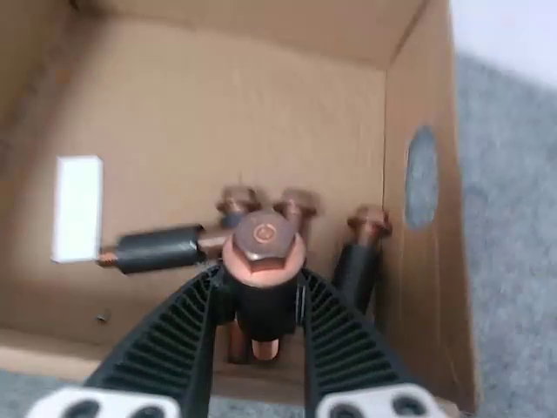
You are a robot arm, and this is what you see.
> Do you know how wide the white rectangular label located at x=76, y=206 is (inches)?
Roughly 0.9 inches.
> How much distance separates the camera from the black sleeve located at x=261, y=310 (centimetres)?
Roughly 12.0 centimetres.
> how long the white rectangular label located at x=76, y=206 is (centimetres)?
Roughly 5.8 centimetres.
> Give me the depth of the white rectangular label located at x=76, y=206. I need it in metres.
Roughly 0.208 metres.
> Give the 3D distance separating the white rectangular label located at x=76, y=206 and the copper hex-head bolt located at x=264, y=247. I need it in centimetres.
Roughly 14.1 centimetres.
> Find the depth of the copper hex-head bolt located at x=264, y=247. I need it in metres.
Roughly 0.111 metres.
